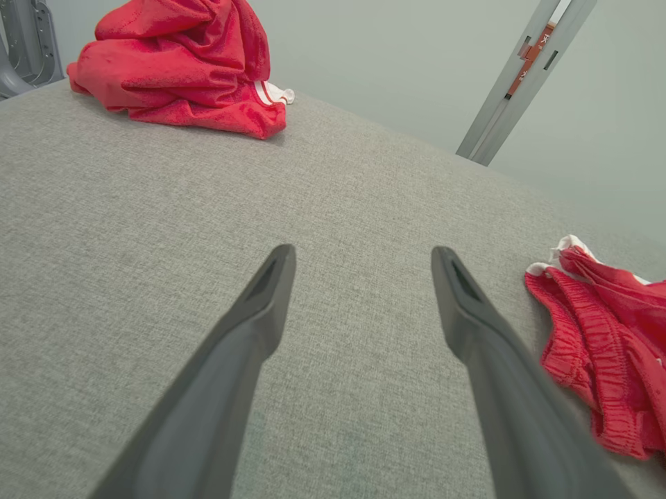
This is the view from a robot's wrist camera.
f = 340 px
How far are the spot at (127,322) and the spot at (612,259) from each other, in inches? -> My estimate is 17 in.
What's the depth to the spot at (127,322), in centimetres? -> The spot at (127,322) sits about 18 cm away.
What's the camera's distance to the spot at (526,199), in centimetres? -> Close to 38 cm.
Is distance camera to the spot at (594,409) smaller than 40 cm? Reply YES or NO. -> YES
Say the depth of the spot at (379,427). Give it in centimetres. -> I'd estimate 17 cm.
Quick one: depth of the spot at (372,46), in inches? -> The depth is 26 in.
